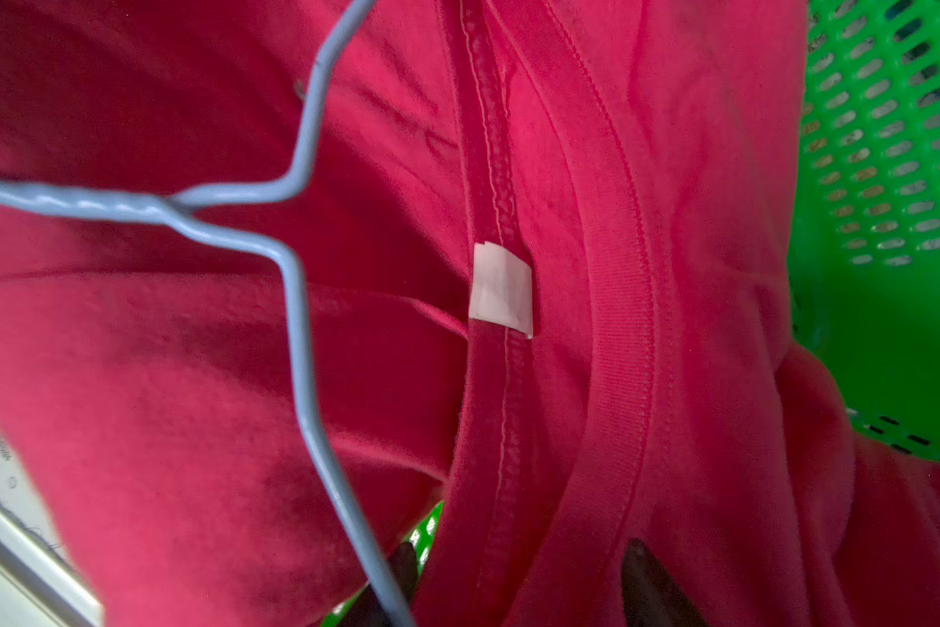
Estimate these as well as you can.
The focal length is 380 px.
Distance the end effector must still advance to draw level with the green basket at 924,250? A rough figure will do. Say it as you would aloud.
nine centimetres
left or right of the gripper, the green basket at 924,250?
right
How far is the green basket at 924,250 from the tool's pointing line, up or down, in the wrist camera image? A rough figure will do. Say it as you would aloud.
up by five centimetres
